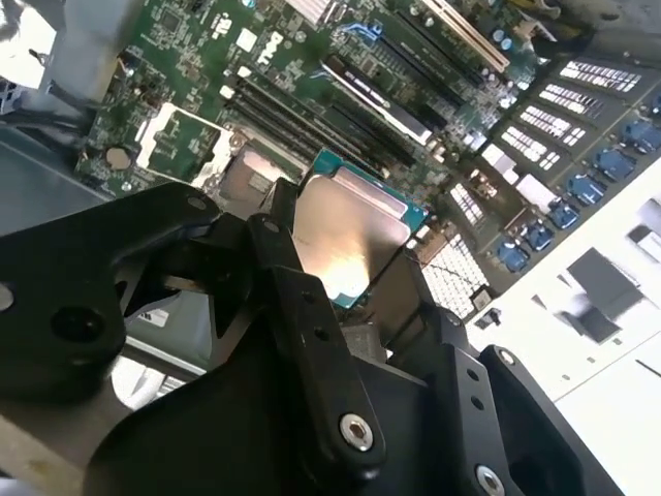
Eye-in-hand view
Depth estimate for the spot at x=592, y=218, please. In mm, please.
231 millimeters
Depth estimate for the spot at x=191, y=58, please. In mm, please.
323 millimeters
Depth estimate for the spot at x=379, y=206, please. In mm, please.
140 millimeters
